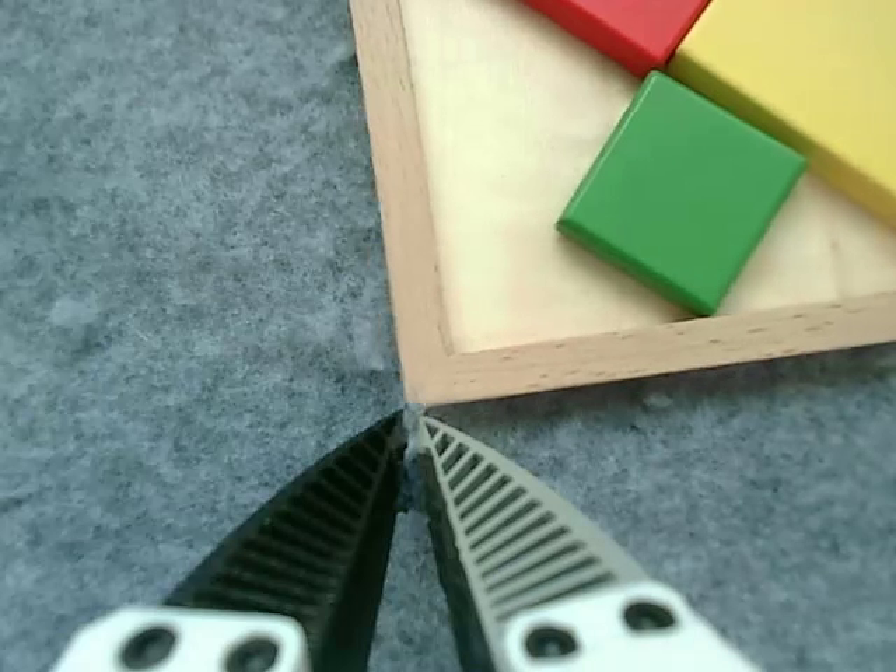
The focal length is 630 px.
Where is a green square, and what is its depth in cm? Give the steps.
Pixel: (682, 189)
Opposite edges: (631, 275), (730, 115)
Apparent size = √((730 - 631)² + (275 - 115)²) = 188 px
Real size ≈ 3.5 cm
Depth = focal length · real size / apparent size = 630 · 3.5 / 188 = 11.7 cm
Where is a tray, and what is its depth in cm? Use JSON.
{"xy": [395, 210], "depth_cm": 12.9}
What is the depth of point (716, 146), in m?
0.119
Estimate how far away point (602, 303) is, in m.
0.127
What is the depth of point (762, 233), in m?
0.118
